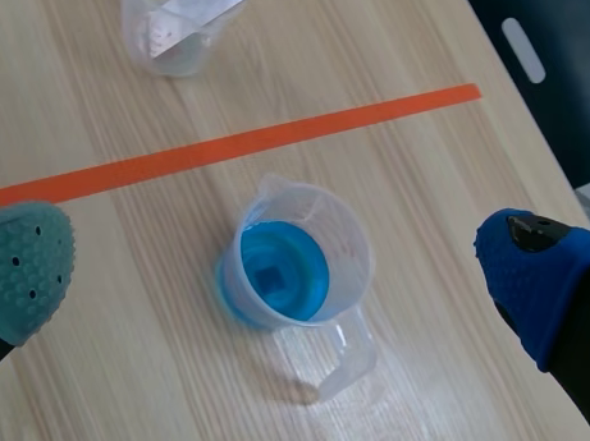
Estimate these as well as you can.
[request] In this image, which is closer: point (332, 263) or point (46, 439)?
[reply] point (46, 439)
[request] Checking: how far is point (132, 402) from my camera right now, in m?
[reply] about 0.331 m
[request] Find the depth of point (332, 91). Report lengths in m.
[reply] about 0.478 m
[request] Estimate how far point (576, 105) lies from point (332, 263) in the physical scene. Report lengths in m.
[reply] about 0.495 m
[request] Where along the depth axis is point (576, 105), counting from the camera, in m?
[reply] about 0.656 m
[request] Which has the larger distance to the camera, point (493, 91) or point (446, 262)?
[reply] point (493, 91)
